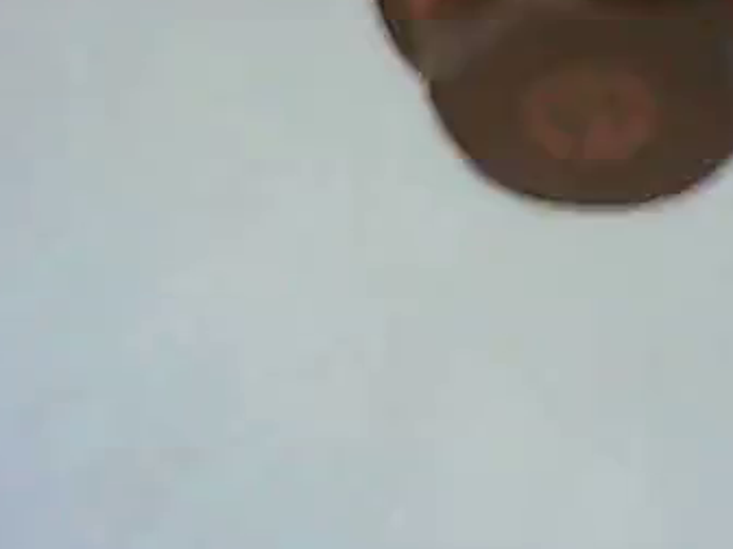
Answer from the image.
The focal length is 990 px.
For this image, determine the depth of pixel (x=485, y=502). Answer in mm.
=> approx. 278mm
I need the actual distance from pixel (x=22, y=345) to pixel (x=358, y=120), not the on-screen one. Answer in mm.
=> approx. 115mm
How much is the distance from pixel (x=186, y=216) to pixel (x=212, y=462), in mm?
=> approx. 70mm
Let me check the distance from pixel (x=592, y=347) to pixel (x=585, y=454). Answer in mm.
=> approx. 29mm
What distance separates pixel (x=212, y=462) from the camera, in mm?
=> approx. 277mm
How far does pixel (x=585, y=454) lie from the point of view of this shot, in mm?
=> approx. 280mm
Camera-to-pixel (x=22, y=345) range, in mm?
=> approx. 278mm
